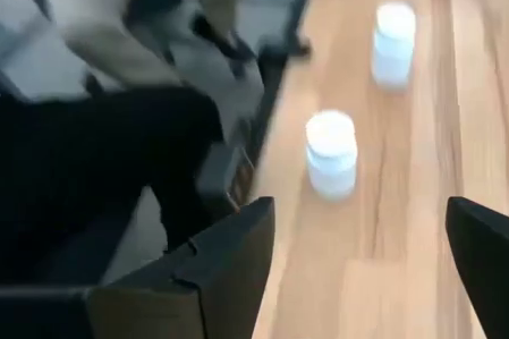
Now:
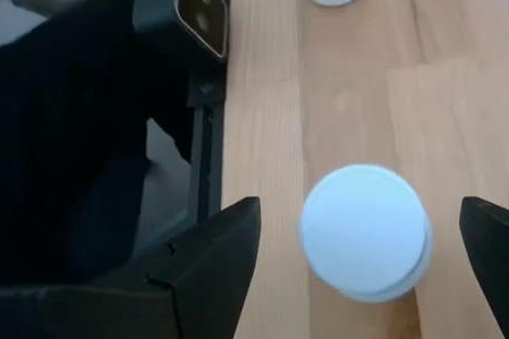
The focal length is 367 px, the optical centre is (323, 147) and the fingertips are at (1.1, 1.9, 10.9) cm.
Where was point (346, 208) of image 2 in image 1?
out of view
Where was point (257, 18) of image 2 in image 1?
[273, 188]
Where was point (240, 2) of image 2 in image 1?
[267, 173]
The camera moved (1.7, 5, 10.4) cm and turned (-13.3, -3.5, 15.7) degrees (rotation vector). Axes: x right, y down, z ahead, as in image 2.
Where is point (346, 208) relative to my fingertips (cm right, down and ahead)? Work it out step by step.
Same point in image 1: out of view, so can't triangulate
Depth by eye ≈ 9.9 cm
Right of the camera = (x - centre x) · depth / focal length = (346 - 323) · 9.9 / 367 = 0.6 cm
Down from the camera = (y - centre y) · depth / focal length = (208 - 147) · 9.9 / 367 = 1.6 cm
Offset = (right, down, depth) - fingertips = (0.6, 1.6, 9.9) - (1.1, 1.9, 10.9) = (-0.5, -0.3, -1.0) cm
Would closing now pinch that exact spot? yes
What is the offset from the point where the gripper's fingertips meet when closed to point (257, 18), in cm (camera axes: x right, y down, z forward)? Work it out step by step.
Same point in image 1: (273, 188)
Lens distortion: small
With the camera's turn undone = (273, 188) rotated by (13.3, 3.5, -15.7) degrees = (297, 112)
Shift in y = 112 - 18 = 94 px
Pixels from centre = 112 - 147 = -35 px
Depth = (focal length · move down - pixels from centre · move ahead) / shift = (367 · 5 - (-35) · 10.4) / 94 = (1835 - (-364)) / 94 = 2199 / 94 = 23.4 cm
Right of the camera = (x - centre x) · depth / focal length = (257 - 323) · 23.4 / 367 = -4.2 cm
Down from the camera = (y - centre y) · depth / focal length = (18 - 147) · 23.4 / 367 = -8.2 cm
Offset = (right, down, depth) - fingertips = (-4.2, -8.2, 23.4) - (1.1, 1.9, 10.9) = (-5.3, -10.1, 12.5) cm
Would closing now pinch that exact spot? no
